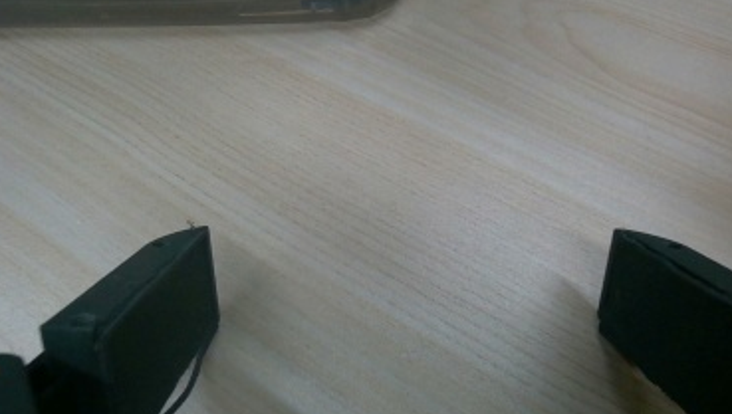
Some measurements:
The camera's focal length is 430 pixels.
Query: Estimate the distance between the camera and the surface at [177, 167]. No need to be exact. Answer in a sentence.
Result: It's about 121 millimeters away.
Query: What is the distance between the camera and the surface at [114, 363]? No need to be exact. Tell me briefly.
Result: Roughly 56 millimeters from the viewpoint.
Query: Say how far the surface at [177, 167] is from the surface at [596, 68]. No need to be exact. Tell me briefly.
Result: 132 millimeters
Query: I'm checking: the surface at [469, 173] further than 240 millimeters from the camera? (Y/N)
Result: N
Query: How far are the surface at [558, 369] and the surface at [631, 24] from each other? No need to be exact. Tell me briefly.
Result: 123 millimeters
Query: Which is nearest the camera out of the surface at [596, 68] and the surface at [558, 369]? Tell me briefly.
Result: the surface at [558, 369]
Query: Give the 3D distance separating the surface at [114, 363] and the surface at [469, 173]. No need to be exact. Tell me briefly.
Result: roughly 93 millimeters
